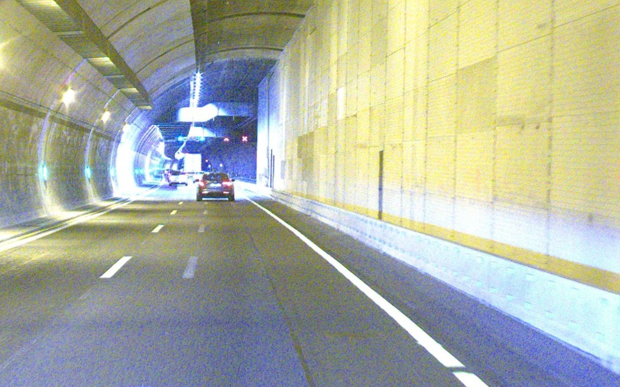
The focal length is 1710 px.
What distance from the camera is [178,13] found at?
191 feet

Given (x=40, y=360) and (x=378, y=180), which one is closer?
(x=40, y=360)

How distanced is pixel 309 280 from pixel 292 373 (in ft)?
33.8

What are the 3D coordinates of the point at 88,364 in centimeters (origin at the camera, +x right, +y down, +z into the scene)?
(-168, 129, 1291)

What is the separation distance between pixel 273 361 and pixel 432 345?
1810 mm

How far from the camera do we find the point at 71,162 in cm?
5913

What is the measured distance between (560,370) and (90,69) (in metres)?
41.5

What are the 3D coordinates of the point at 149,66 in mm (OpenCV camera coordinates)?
(-6703, -5271, 71219)

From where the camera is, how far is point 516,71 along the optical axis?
2316cm

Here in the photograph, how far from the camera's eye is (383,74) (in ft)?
147

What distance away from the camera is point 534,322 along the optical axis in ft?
54.4

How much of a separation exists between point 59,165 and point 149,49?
1088 centimetres

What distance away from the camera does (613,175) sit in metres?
17.0

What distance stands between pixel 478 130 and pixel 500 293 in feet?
27.4

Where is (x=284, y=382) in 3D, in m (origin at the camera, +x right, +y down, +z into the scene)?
(-0.18, 1.31, 11.93)

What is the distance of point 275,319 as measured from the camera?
1688 cm

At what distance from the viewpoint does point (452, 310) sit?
1801cm

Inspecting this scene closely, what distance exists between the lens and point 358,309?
1815 cm

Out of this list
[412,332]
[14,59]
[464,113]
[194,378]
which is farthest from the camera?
[14,59]

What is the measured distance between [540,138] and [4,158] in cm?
2284

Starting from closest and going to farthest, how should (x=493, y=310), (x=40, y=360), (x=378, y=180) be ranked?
1. (x=40, y=360)
2. (x=493, y=310)
3. (x=378, y=180)

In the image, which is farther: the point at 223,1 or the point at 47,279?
the point at 223,1
